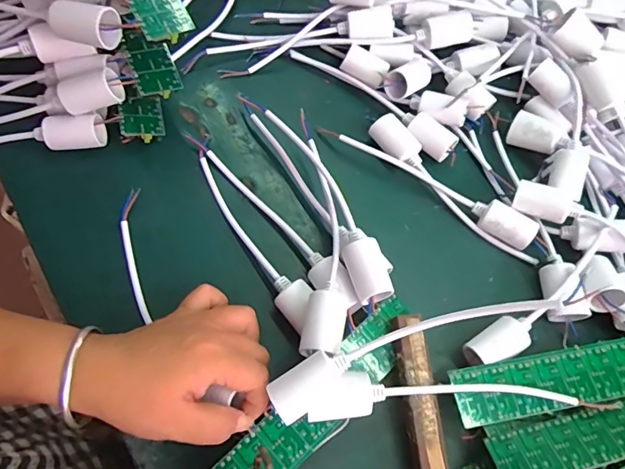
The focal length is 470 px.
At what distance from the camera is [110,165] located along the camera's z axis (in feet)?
1.34

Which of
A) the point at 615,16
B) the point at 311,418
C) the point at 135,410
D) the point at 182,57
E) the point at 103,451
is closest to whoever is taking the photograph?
the point at 135,410

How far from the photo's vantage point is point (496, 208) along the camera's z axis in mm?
402

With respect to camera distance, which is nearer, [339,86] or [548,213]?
[548,213]

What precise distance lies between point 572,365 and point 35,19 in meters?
0.49

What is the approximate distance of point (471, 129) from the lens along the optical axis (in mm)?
462

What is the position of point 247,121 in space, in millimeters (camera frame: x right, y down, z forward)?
(-62, -107, 443)

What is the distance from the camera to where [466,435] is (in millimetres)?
340

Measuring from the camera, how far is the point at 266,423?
0.32 meters

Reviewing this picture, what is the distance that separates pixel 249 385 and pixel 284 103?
286 millimetres

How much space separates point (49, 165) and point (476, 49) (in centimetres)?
42.2

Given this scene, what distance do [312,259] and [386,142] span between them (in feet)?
0.45

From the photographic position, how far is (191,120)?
1.433 feet

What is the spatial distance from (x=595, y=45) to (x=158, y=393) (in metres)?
0.48

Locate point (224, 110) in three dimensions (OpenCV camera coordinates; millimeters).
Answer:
(-83, -117, 444)

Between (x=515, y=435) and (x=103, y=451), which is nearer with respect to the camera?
(x=515, y=435)

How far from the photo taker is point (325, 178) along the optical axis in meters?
0.39

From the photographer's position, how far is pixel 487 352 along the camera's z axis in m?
0.35

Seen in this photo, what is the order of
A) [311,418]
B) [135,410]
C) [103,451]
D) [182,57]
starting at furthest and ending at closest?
[182,57]
[103,451]
[311,418]
[135,410]

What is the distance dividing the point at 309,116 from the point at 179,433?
30.8 cm

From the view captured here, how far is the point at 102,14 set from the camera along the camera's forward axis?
34.4cm

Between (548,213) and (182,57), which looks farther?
(182,57)

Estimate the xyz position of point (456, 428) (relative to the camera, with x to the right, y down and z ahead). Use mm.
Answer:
(105, 141, 341)
